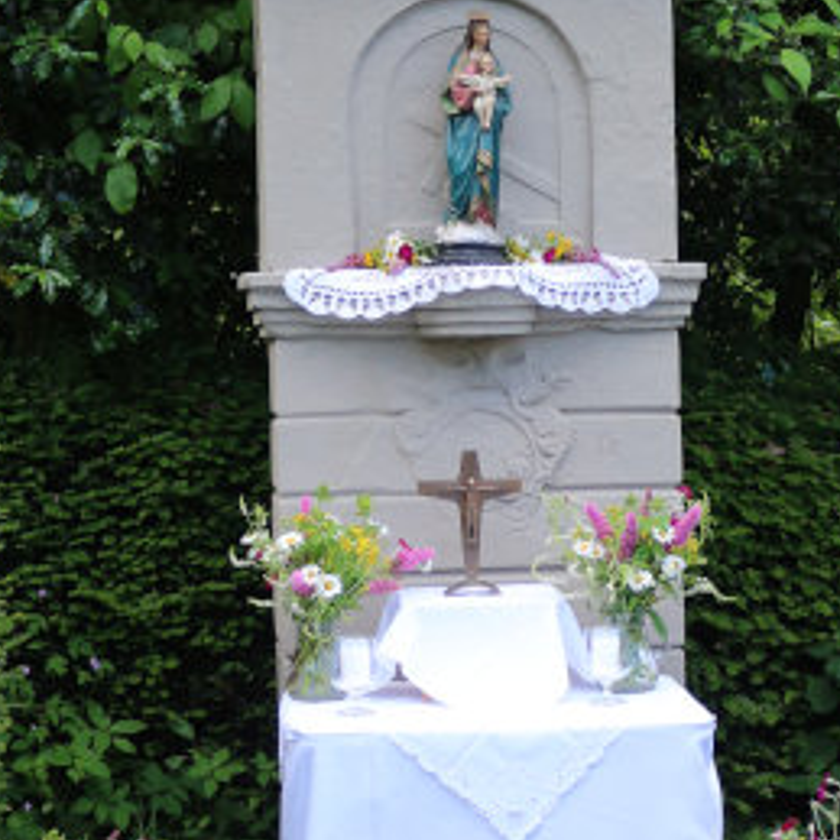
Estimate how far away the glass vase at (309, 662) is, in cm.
584.0
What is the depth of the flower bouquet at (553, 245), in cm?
639.6
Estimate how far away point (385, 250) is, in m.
6.309
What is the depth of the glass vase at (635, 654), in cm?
585.9
